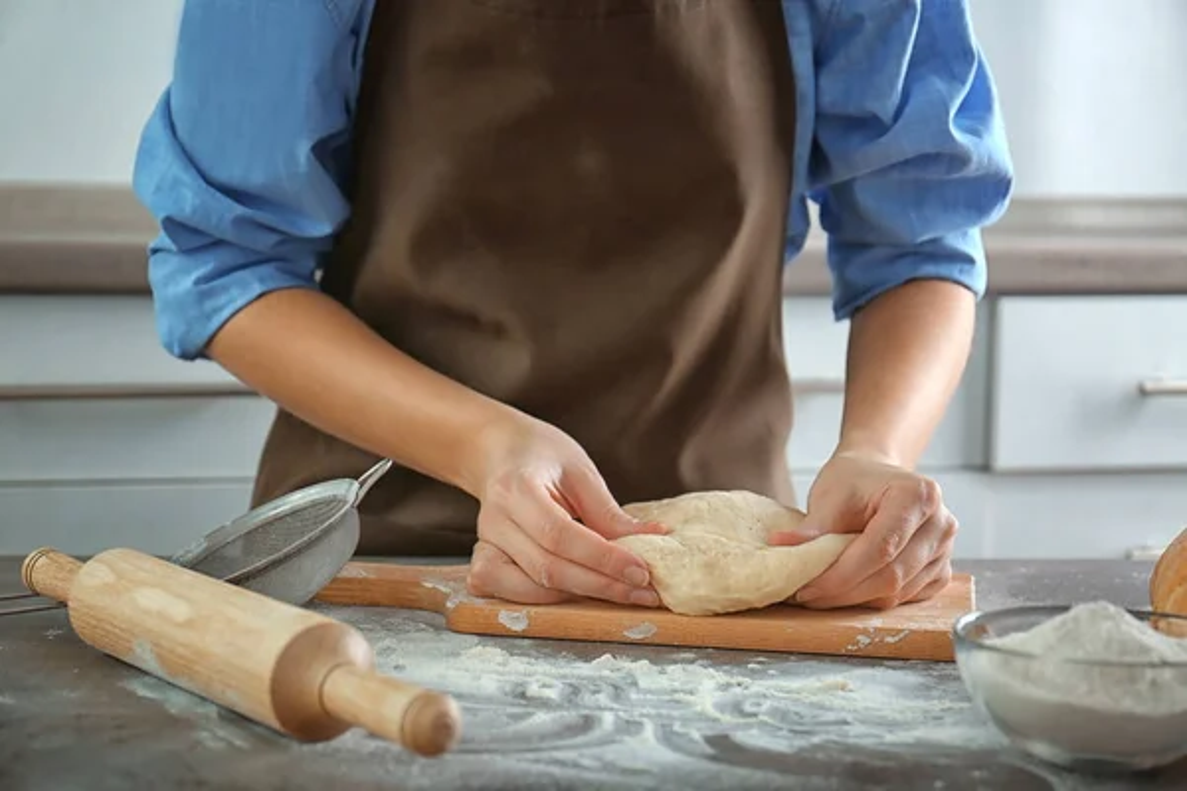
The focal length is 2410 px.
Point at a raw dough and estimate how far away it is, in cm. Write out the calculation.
Location: (727, 552)
Opposite edges: (616, 542), (835, 558)
Size in pixels = sqrt((835 - 616)^2 + (558 - 542)^2) = 220 px
Physical size ≈ 17.0 cm
Depth = focal length * physical size / size in pixels = 2410 * 17.0 / 220 = 186.2 cm
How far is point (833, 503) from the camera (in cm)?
193.9
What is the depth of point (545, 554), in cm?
186.3
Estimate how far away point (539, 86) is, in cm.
210.6
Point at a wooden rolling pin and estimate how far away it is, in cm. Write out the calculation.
Location: (240, 649)
Opposite edges: (22, 566), (457, 732)
Size in pixels = sqrt((457 - 22)^2 + (732 - 566)^2) = 466 px
Physical size ≈ 30.0 cm
Depth = focal length * physical size / size in pixels = 2410 * 30.0 / 466 = 155.2 cm
